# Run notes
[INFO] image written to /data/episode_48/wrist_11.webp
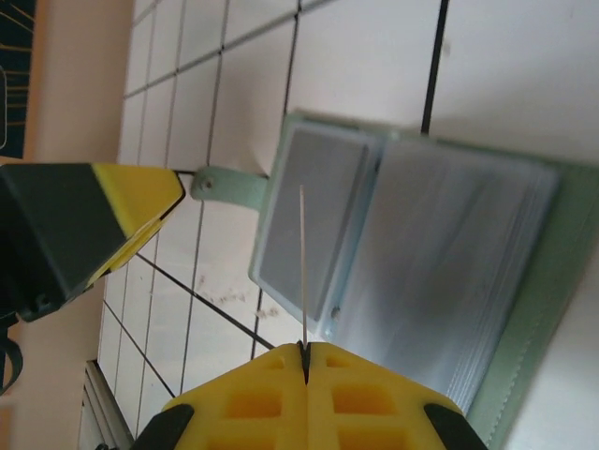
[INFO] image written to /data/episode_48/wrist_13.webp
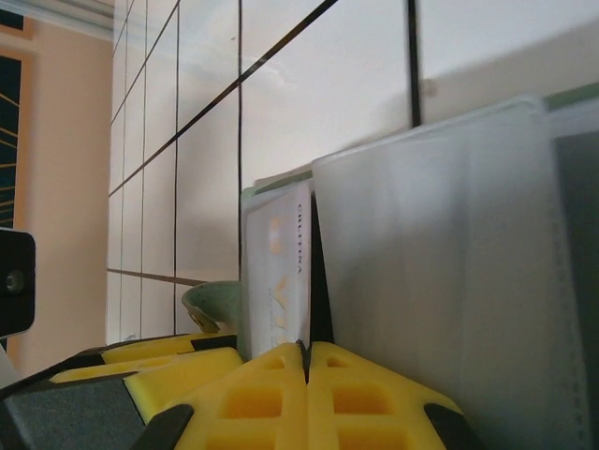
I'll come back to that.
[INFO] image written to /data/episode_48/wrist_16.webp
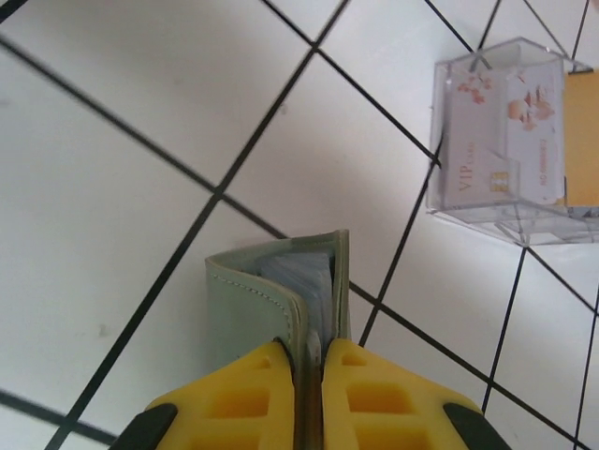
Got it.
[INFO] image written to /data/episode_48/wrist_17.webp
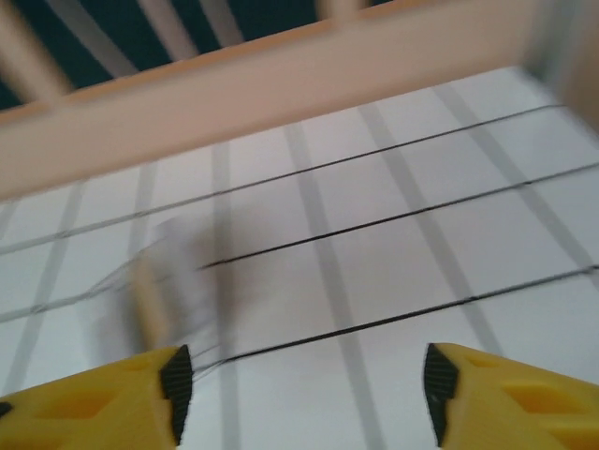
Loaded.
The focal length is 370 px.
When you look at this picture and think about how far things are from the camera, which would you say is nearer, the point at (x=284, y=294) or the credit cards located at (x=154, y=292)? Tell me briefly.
the credit cards located at (x=154, y=292)

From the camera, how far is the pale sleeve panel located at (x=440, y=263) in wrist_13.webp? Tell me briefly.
Somewhere near 8 centimeters.

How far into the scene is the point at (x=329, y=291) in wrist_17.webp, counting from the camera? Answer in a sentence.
The depth is 33 centimeters.

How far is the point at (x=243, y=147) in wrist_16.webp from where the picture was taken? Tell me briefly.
Roughly 17 centimeters from the viewpoint.

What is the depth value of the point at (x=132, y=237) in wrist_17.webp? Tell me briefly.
Roughly 41 centimeters.

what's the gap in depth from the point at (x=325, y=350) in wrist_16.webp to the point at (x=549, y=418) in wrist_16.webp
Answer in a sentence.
I'd say 16 centimeters.

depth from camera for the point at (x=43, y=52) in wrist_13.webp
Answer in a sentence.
It's 54 centimeters away.

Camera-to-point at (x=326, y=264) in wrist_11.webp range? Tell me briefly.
Around 17 centimeters.

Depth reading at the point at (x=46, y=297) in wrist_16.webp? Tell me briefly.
Estimated at 13 centimeters.

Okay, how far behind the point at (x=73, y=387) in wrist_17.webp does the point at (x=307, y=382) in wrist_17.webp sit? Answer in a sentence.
The point at (x=307, y=382) in wrist_17.webp sits 21 centimeters further back.

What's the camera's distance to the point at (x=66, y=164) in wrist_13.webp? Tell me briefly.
Looks like 54 centimeters.

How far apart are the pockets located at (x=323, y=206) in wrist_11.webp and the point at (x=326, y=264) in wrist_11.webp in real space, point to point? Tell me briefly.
roughly 3 centimeters

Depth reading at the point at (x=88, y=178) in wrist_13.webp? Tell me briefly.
About 56 centimeters.

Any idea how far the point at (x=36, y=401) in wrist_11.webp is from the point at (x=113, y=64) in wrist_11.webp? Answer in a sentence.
That's roughly 55 centimeters.

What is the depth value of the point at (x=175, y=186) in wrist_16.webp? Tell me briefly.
Around 15 centimeters.

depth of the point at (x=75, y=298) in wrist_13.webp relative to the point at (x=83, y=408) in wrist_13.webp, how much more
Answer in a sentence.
I'd say 43 centimeters.

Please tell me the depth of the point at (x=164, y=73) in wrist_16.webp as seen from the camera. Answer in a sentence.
I'd say 16 centimeters.

